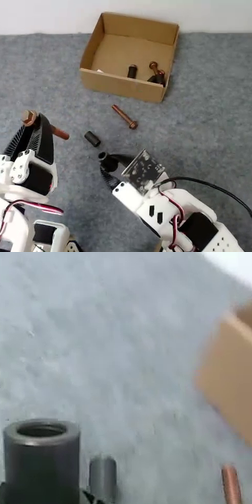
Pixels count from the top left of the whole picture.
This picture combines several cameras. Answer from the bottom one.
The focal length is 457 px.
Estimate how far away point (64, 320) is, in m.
0.405
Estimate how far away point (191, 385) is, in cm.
37.4
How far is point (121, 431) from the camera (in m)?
0.332
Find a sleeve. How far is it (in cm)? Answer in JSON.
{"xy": [40, 466], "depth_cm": 11.6}
